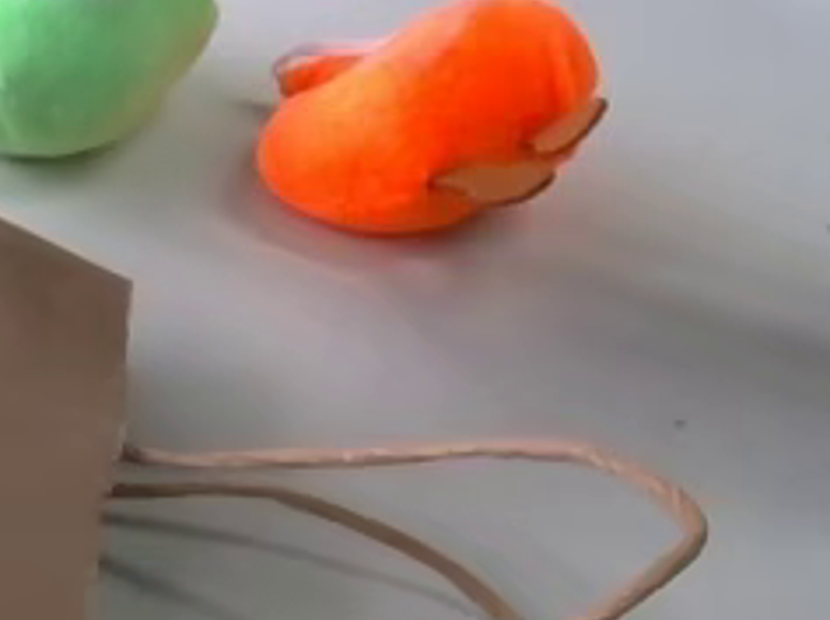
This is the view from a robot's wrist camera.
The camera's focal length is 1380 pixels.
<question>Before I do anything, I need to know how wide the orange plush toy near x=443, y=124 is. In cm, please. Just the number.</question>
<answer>4.8</answer>
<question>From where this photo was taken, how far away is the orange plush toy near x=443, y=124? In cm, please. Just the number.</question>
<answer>33.6</answer>
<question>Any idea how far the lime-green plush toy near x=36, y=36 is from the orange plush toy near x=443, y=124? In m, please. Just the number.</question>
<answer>0.101</answer>
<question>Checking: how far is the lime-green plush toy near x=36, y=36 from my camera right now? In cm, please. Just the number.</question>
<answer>33.6</answer>
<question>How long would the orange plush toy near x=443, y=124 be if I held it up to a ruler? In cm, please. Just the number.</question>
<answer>9.1</answer>
